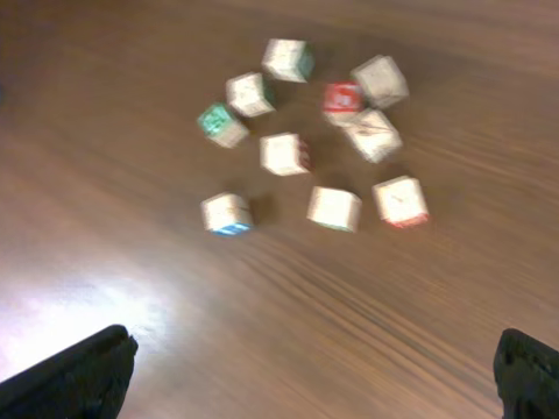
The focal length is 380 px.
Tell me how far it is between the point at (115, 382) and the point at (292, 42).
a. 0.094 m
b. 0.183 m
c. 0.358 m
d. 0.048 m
c
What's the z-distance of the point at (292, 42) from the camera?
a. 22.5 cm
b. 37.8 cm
b
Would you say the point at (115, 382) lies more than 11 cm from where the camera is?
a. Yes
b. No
b
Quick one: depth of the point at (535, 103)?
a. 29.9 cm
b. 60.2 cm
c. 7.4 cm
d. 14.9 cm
a
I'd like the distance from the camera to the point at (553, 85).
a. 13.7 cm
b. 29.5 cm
b
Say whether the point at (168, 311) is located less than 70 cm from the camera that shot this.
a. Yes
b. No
a
